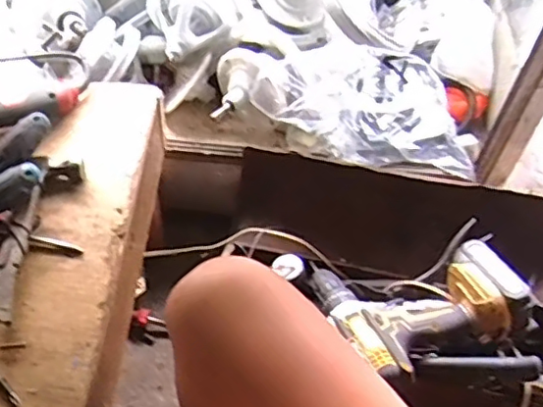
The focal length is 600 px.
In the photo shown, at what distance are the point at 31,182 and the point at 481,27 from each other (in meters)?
0.701

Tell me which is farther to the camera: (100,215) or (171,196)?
(171,196)

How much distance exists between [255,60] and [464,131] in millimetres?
337

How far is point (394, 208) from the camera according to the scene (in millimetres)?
839

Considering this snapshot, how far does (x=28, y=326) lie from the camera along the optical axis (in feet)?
1.784

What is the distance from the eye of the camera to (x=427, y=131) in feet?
2.896

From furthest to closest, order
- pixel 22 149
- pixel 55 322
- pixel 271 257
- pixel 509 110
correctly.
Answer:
pixel 271 257 > pixel 509 110 > pixel 22 149 > pixel 55 322

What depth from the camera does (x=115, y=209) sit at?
0.631 metres

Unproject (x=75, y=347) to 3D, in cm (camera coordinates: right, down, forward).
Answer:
(-18.1, 13.3, 53.3)

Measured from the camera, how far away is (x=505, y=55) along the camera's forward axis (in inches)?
34.82

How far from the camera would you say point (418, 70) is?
0.837m

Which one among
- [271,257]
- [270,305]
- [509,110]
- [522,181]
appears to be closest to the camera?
[270,305]

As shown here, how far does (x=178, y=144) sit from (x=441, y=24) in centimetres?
43.7

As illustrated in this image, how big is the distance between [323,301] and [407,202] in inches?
7.08

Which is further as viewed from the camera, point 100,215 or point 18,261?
point 100,215

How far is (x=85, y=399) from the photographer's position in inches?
19.93

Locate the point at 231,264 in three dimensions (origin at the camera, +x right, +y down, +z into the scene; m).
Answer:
(-0.033, 0.049, 0.482)

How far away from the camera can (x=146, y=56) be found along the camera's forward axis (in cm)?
96.4

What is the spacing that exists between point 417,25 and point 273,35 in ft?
0.775

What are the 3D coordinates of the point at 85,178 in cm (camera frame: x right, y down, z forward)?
(-20.7, -2.7, 64.8)

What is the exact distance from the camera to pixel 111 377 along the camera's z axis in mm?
588

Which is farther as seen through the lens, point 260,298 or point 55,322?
point 55,322

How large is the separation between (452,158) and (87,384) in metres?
0.587
